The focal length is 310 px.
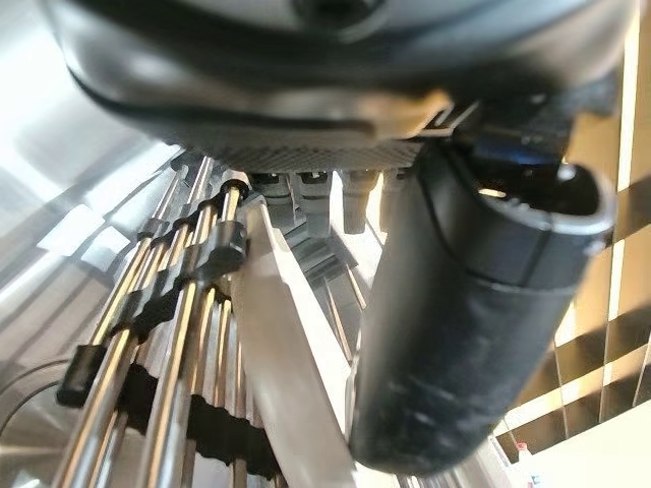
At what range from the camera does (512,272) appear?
0.054 meters

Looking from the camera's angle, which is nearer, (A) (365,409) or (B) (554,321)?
(B) (554,321)

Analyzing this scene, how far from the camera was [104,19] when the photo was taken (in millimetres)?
43

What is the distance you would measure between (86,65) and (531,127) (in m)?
0.073

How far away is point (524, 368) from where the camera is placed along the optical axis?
0.066m

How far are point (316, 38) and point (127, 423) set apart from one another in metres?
0.099

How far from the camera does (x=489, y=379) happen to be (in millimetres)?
67

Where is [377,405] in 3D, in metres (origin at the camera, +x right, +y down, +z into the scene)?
(0.010, 0.039, 0.081)

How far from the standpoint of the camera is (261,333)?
0.357 ft

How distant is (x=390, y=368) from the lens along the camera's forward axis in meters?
0.074

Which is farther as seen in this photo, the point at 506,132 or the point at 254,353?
the point at 254,353

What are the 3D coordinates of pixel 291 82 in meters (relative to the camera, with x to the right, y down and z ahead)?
(-0.008, -0.029, 0.051)

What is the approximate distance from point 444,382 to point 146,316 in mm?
92

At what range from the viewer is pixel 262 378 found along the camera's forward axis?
10.6 cm

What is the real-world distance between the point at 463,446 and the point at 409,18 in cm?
9.2

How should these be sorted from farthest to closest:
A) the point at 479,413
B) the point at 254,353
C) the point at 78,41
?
the point at 254,353
the point at 479,413
the point at 78,41

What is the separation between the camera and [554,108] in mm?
50

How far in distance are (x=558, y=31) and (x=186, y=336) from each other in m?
0.105

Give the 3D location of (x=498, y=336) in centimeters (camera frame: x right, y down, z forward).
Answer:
(3.2, 1.6, 6.1)

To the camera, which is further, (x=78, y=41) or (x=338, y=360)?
(x=338, y=360)

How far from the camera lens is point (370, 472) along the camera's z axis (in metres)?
0.095

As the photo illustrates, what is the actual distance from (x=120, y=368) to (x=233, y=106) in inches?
3.12

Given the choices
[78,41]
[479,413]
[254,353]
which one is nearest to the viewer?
[78,41]
